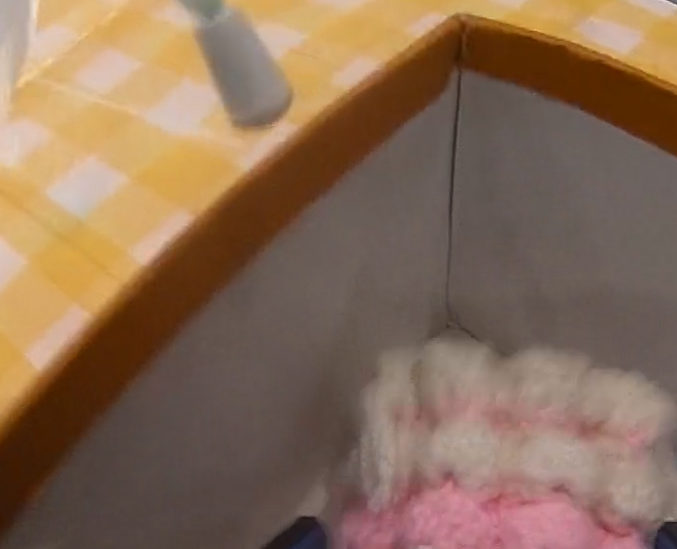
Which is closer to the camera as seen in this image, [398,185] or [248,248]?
[248,248]

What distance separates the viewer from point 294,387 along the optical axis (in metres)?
0.17

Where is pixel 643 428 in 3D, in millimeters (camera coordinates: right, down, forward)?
(52, 26, 116)

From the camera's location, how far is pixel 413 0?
1.219 feet

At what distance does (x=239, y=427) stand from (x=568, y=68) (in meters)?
0.10

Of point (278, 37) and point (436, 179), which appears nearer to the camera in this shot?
point (436, 179)

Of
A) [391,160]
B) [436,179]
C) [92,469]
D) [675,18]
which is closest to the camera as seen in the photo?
[92,469]

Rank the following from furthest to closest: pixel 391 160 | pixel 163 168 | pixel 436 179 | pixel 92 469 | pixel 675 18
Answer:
pixel 675 18
pixel 163 168
pixel 436 179
pixel 391 160
pixel 92 469

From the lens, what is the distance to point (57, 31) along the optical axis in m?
0.40

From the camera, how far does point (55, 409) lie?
0.10 meters

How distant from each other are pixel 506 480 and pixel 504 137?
8.6 cm

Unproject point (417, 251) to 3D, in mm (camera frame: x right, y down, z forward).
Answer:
(20, -6, 190)

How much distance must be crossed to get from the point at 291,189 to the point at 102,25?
31.5 cm

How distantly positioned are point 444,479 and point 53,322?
19.0 cm

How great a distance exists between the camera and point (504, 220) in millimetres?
184

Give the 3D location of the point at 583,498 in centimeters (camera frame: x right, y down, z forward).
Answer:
(3.9, 3.6, 10.8)

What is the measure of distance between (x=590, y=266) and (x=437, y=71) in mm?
62

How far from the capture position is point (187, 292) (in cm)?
12.0

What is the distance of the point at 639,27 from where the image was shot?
1.142 feet

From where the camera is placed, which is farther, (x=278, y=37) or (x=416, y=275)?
(x=278, y=37)

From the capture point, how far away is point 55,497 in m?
0.11

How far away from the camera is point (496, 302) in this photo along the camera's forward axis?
0.21 metres

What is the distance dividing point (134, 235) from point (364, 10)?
0.18 metres
